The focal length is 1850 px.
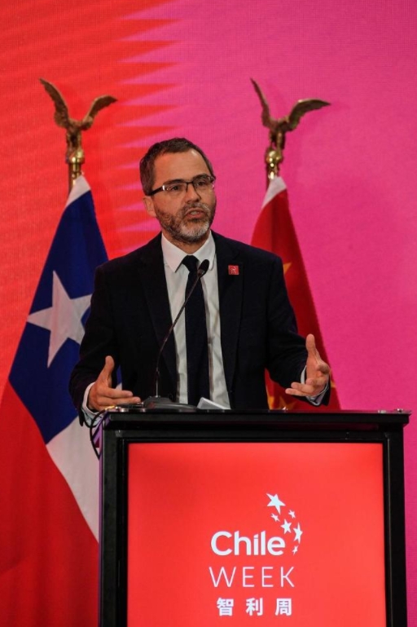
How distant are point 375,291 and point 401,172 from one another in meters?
0.53

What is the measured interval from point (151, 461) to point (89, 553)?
11.4 feet

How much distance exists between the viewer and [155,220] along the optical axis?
24.7 feet

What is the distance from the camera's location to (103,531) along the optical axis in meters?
3.21

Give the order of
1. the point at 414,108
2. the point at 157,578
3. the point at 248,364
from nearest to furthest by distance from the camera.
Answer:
1. the point at 157,578
2. the point at 248,364
3. the point at 414,108

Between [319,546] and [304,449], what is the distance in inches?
7.1

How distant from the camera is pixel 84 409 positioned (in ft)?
13.7

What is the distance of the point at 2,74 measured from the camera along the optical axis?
7.51 m

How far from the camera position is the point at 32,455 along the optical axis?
6.67 meters

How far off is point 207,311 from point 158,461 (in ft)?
5.56

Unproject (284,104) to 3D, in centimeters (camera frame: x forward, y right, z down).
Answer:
(769, 32, -87)

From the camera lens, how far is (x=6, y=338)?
731 cm

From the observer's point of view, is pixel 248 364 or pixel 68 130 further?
pixel 68 130

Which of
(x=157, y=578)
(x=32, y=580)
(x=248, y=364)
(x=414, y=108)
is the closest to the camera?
(x=157, y=578)

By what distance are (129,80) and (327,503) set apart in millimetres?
4564

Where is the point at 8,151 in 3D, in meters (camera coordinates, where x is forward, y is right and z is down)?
(7.45, -0.81, -0.65)

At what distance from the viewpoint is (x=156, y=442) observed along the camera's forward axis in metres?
3.25

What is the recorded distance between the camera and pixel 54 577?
6.54 m

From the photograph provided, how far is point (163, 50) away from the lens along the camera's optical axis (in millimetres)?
7668

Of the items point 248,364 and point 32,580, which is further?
point 32,580

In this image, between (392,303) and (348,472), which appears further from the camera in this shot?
(392,303)

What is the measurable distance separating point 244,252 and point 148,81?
269cm

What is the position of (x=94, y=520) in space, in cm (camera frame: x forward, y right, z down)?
(666, -41, 74)
